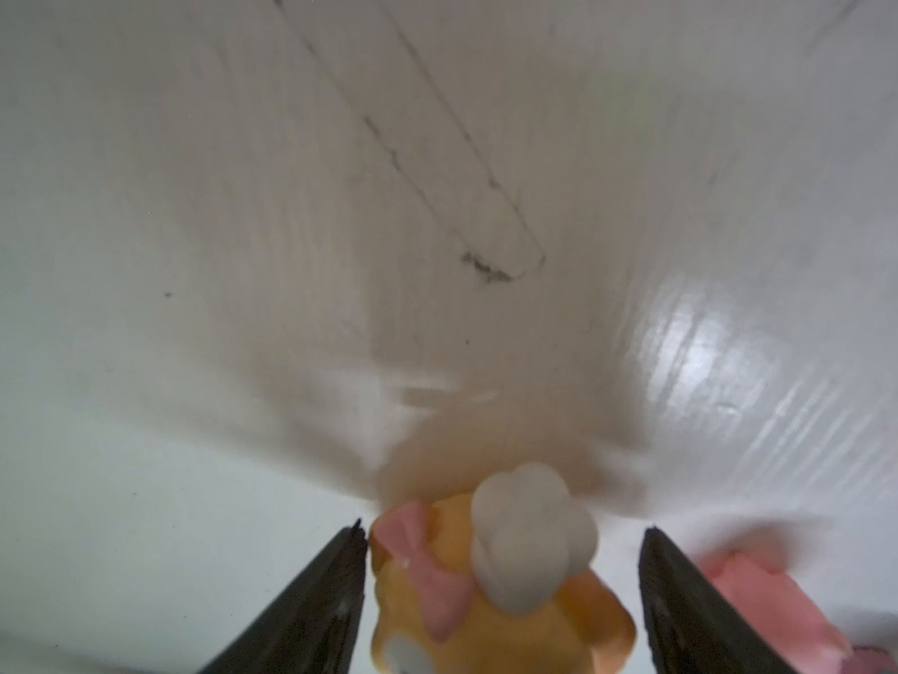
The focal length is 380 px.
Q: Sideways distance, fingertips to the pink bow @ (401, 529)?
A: 2.4 cm left
